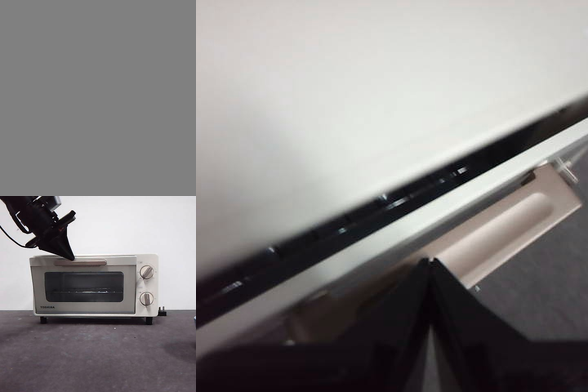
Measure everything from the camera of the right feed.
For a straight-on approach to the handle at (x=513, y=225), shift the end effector 3.5 centimetres right and 0.4 centimetres up.
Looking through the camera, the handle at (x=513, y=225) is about 15.8 centimetres away.
